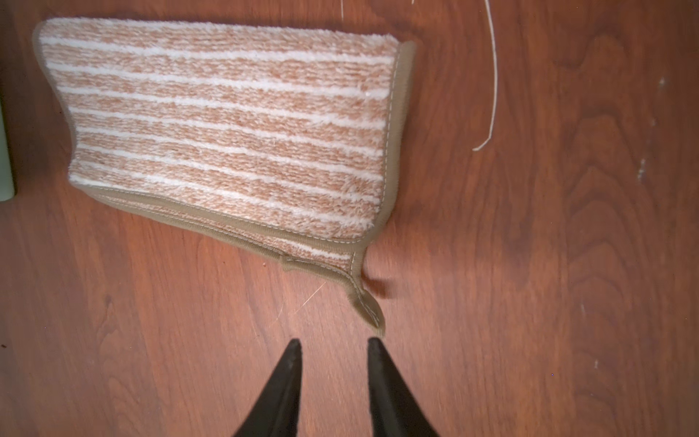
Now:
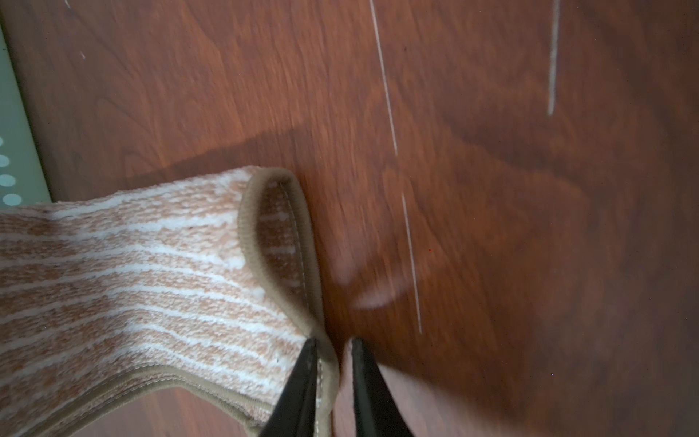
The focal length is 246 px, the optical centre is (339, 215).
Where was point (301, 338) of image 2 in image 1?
moved
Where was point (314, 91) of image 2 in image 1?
out of view
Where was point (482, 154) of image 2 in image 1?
[387, 27]
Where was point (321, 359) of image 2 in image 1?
moved
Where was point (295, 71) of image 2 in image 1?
out of view
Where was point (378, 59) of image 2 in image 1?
out of view
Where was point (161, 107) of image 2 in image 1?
out of view
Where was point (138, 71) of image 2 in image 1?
out of view
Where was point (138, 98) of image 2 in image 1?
out of view
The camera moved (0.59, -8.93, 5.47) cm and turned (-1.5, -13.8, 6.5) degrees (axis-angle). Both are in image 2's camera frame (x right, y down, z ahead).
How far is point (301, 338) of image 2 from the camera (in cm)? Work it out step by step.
Match in image 1: it moved, so can't triangulate
Depth by eye ≈ 9.8 cm
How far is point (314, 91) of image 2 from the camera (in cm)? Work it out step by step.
Match in image 1: out of view, so can't triangulate
Depth by eye ≈ 9.0 cm
